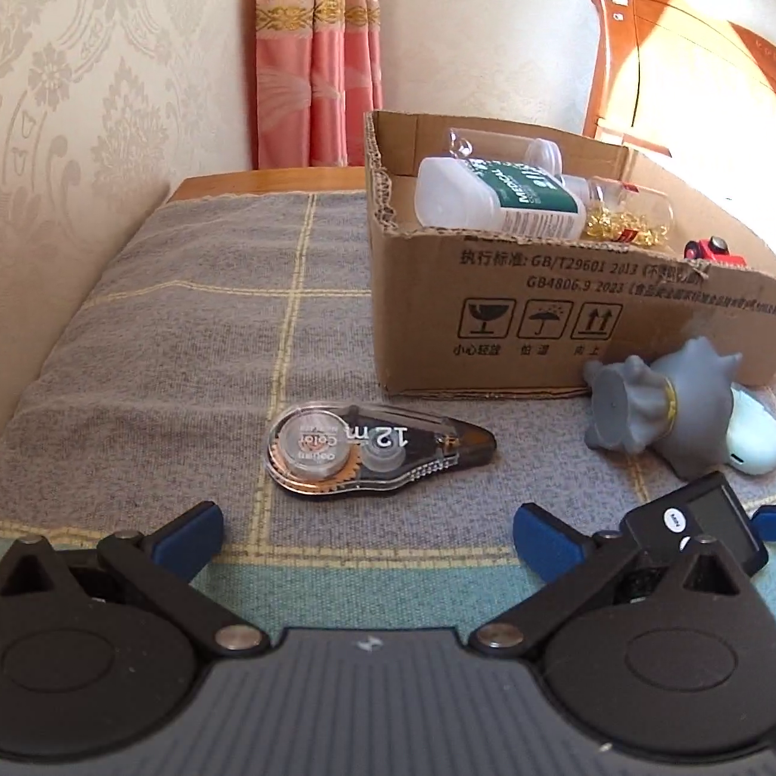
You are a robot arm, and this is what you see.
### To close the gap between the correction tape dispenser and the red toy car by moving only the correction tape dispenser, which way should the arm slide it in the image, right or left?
right

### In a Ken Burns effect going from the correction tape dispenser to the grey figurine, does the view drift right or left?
right

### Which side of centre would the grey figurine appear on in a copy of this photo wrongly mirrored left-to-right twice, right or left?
right

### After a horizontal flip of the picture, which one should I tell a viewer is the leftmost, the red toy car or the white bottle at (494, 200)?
the red toy car

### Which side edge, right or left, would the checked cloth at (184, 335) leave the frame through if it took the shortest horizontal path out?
left

